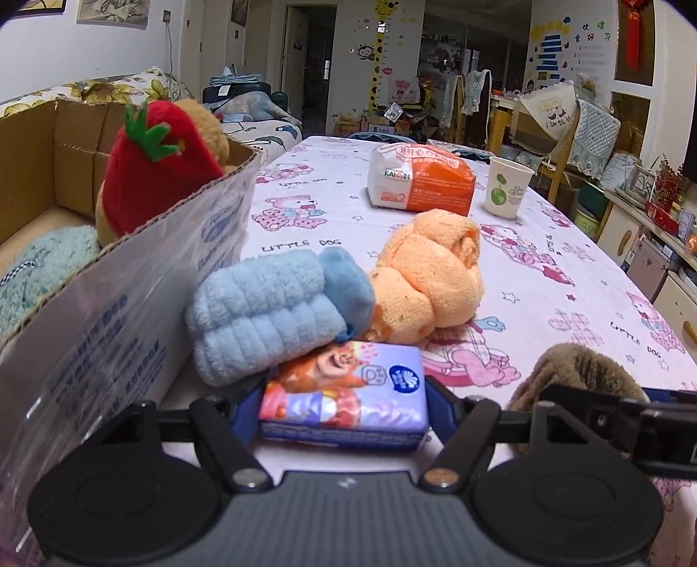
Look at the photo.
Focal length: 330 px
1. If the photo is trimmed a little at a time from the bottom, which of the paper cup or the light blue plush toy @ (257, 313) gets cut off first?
the light blue plush toy
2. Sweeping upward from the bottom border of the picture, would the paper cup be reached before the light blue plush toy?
no
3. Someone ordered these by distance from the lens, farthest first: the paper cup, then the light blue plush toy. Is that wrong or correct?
correct
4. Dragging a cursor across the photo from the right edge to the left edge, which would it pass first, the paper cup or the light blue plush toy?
the paper cup
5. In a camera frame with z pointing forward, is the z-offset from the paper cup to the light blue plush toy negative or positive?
negative
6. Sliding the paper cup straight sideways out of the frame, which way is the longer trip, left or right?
left
